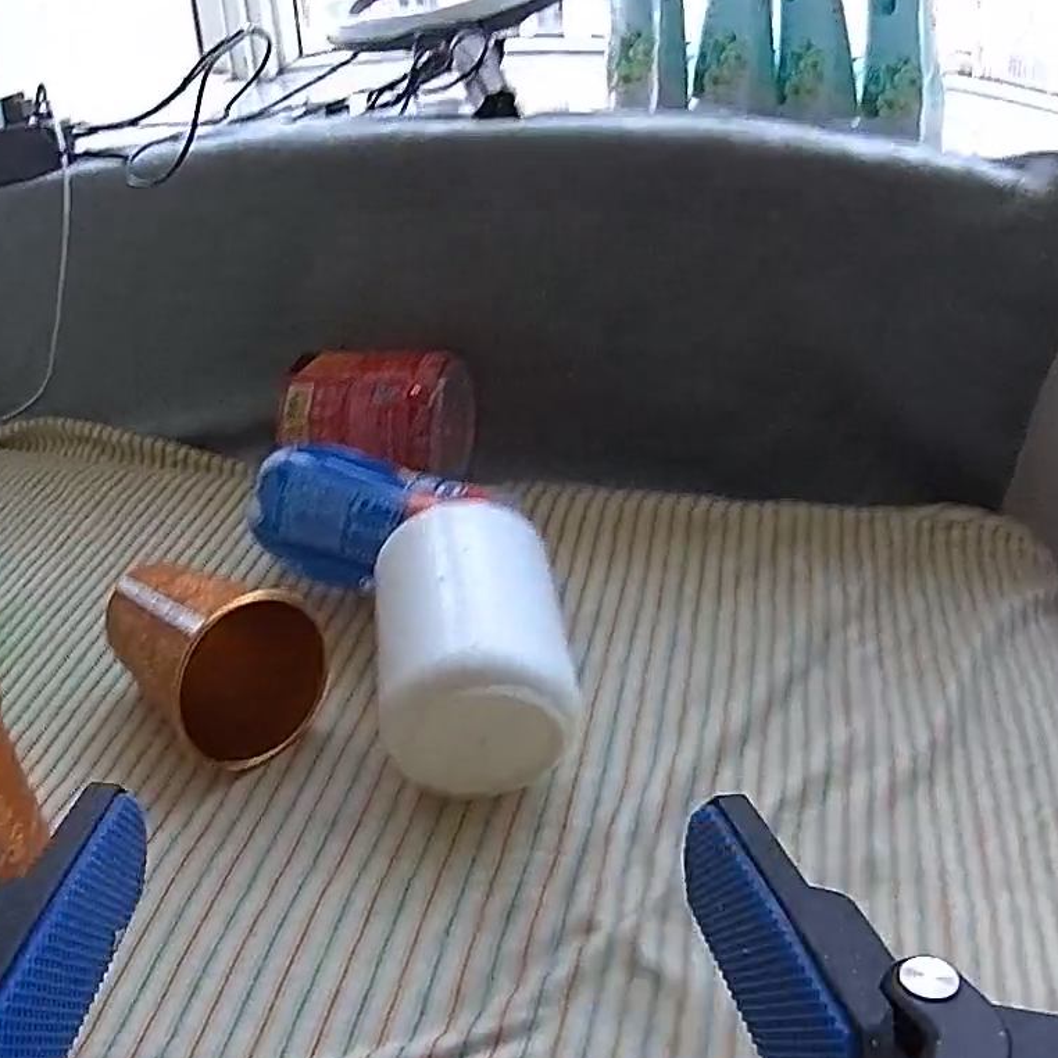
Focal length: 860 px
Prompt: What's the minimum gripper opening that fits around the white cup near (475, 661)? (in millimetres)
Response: Something like 65 millimetres.

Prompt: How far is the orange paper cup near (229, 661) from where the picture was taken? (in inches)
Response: Roughly 13.8 inches from the viewpoint.

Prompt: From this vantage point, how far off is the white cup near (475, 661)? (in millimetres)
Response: I'd estimate 272 millimetres.

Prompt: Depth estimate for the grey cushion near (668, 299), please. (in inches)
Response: I'd estimate 16.9 inches.

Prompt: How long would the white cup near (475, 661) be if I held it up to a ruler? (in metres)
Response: My estimate is 0.113 metres.

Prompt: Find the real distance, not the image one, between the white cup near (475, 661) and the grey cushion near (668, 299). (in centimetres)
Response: Around 26.5 centimetres, point to point.

